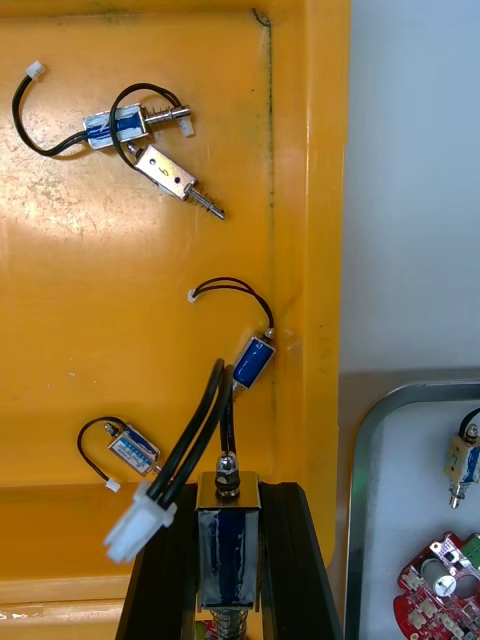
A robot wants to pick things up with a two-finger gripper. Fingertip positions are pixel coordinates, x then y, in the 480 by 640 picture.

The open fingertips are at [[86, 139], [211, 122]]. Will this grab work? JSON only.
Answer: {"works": false, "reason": "finger_hits_object"}

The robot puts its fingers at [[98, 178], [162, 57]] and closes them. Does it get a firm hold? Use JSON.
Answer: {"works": true}

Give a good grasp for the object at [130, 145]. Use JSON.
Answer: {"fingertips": [[127, 193], [164, 65]]}

